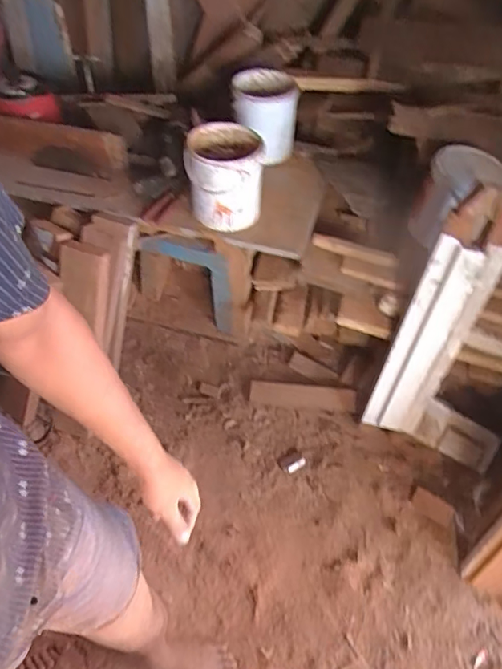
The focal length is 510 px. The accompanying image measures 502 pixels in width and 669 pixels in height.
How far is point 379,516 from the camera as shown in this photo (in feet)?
4.75

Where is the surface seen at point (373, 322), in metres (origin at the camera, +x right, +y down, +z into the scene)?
(0.318, -0.032, 1.320)

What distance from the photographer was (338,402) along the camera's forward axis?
1591 mm

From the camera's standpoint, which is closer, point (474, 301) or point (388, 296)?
point (474, 301)

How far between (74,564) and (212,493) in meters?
0.82

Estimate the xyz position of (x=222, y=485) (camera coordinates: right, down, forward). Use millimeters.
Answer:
(-81, 428, 1438)

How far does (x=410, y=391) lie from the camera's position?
1397 mm

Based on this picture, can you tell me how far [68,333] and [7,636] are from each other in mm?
280

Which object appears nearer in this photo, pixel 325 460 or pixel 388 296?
pixel 388 296

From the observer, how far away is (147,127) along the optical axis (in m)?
1.57

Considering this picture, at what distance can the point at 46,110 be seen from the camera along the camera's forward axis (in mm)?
1397

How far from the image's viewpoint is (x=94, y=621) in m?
0.68

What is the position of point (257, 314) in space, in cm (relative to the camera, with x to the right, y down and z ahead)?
(2.0, -5.9, 147.2)

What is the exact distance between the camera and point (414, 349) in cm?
132.6

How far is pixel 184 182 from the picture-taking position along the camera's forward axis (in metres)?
1.28

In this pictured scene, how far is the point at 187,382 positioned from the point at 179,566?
0.54 metres

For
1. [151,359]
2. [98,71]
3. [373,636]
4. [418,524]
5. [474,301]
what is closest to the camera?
[474,301]

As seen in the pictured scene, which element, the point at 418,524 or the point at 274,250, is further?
the point at 418,524

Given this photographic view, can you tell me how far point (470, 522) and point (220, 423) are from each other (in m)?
0.78

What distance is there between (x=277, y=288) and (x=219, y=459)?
0.53 metres

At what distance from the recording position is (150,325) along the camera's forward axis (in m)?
1.70

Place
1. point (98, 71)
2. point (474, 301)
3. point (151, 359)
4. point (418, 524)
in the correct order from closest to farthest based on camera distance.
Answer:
point (474, 301) < point (418, 524) < point (151, 359) < point (98, 71)

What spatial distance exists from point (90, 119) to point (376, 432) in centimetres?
123.6
